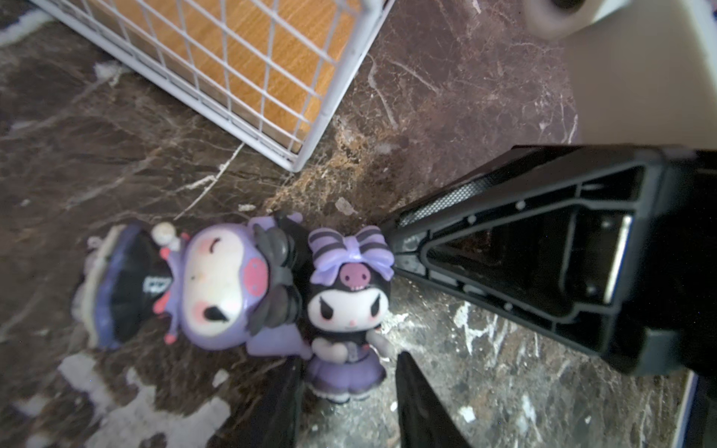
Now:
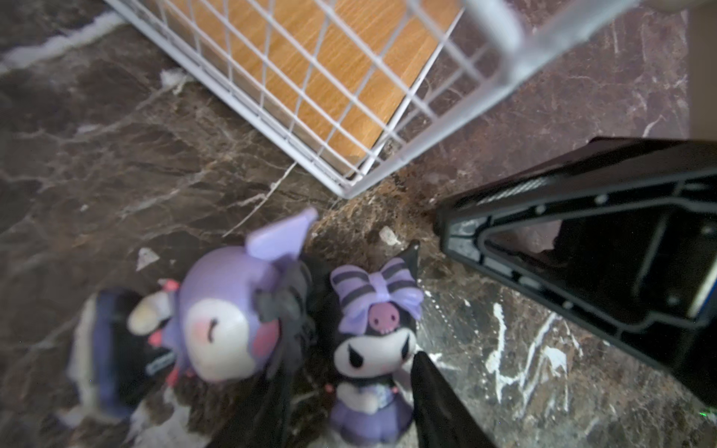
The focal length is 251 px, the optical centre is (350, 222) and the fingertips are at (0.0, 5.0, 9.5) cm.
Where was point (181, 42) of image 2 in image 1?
[110, 32]
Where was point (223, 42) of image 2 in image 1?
[148, 27]
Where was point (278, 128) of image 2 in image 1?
[219, 109]
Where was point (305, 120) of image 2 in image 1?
[244, 99]
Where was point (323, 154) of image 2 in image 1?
[264, 129]
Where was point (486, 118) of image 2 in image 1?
[433, 88]
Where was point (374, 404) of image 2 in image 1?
[343, 354]
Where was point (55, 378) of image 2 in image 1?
[10, 369]
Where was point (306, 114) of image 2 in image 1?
[245, 93]
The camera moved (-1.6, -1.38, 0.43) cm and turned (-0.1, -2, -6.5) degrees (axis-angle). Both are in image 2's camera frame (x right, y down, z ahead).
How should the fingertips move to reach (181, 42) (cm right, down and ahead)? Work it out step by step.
Match in image 1: (110, 32)
Lens distortion: small
Without the rotation = (110, 32) rotated by (0.1, 2, 6.5) degrees = (148, 12)
Disparity in x = 148 - 181 = -33 px
Pixels from centre = 148 - 350 = -202 px
Depth = (focal length * move right - pixels from centre * move ahead) / disparity = (251 * (-1.6) - (-202) * 0.43) / (-33) = (-401.6 - (-86.86)) / (-33) = -314.74 / (-33) = 9.5 cm
Right of the camera: about -6.4 cm
Down from the camera: about -6.5 cm
Offset = (right, down, depth) - fingertips = (-6.4, -6.5, 9.5) - (0.0, 5.0, 9.5) = (-6.4, -11.5, 0.0) cm
Would the fingertips close on that exact spot? no
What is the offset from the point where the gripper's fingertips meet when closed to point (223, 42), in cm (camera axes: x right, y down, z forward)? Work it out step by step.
Match in image 1: (148, 27)
Lens distortion: small
Without the rotation = (148, 27) rotated by (0.1, 2, 6.5) degrees = (184, 11)
Disparity in x = 184 - 223 = -39 px
Pixels from centre = 184 - 350 = -166 px
Depth = (focal length * move right - pixels from centre * move ahead) / disparity = (251 * (-1.6) - (-166) * 0.43) / (-39) = (-401.6 - (-71.38)) / (-39) = -330.22 / (-39) = 8.5 cm
Right of the camera: about -4.3 cm
Down from the camera: about -5.7 cm
Offset = (right, down, depth) - fingertips = (-4.3, -5.7, 8.5) - (0.0, 5.0, 9.5) = (-4.3, -10.7, -1.0) cm
Would the fingertips close on that exact spot? no
